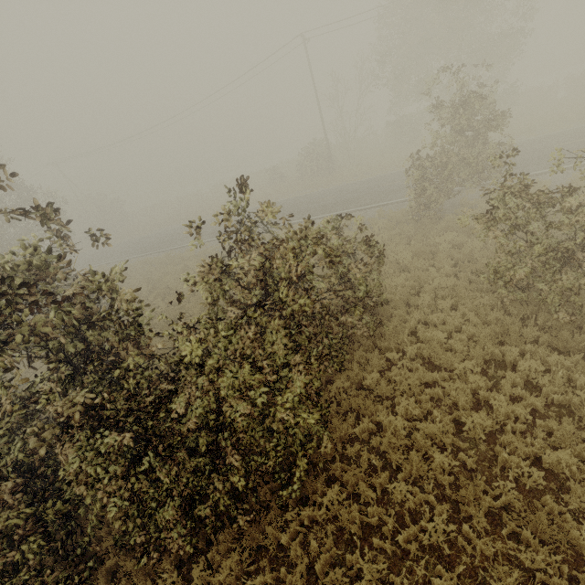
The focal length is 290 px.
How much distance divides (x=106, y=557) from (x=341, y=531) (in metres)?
5.20

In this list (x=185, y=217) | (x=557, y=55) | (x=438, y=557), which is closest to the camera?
(x=438, y=557)

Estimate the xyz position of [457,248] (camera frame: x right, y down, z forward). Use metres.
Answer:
(6.99, -1.88, 12.40)

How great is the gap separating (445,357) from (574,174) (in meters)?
12.5

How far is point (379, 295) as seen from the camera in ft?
28.3

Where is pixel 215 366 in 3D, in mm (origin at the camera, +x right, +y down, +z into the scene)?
(-1073, 1022, 4062)

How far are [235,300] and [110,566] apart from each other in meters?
6.40

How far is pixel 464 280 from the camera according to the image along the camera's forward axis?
10203mm

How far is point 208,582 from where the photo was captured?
18.6 ft

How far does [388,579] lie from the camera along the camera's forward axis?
492cm

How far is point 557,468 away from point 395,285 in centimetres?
729

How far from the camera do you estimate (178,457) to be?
540cm

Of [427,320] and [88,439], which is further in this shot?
[427,320]

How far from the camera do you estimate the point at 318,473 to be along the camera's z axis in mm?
6688

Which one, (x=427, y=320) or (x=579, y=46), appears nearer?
(x=427, y=320)

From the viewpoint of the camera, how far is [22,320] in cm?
491

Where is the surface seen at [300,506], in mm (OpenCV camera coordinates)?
(160, 4405, 6012)

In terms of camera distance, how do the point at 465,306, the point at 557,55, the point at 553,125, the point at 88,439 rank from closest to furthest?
the point at 88,439
the point at 465,306
the point at 553,125
the point at 557,55

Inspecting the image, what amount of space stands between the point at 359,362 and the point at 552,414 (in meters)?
4.40

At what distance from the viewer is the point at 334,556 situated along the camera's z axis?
536cm

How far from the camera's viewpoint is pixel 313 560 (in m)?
5.44
